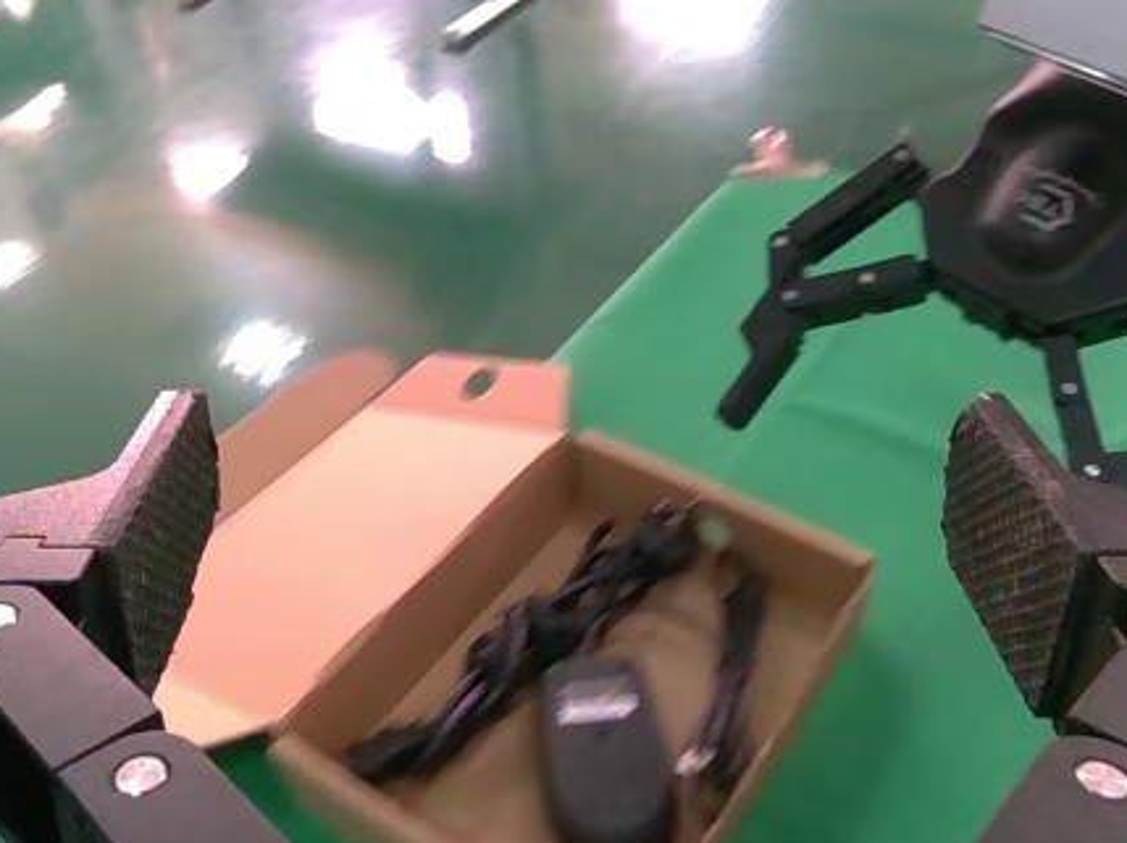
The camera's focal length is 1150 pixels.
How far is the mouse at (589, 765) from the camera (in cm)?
49.7
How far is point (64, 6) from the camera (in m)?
3.603
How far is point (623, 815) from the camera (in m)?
0.476
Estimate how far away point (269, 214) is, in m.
2.608
